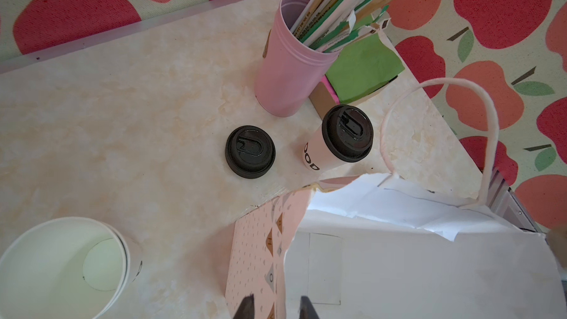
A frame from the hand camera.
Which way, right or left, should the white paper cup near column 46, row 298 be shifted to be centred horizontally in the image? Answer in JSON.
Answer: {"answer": "right"}
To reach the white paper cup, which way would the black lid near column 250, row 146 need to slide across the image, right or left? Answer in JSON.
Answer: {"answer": "left"}
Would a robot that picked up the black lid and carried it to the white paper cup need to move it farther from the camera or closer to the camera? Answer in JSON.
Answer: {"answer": "closer"}
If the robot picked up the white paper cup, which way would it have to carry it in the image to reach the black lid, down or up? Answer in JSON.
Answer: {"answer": "up"}
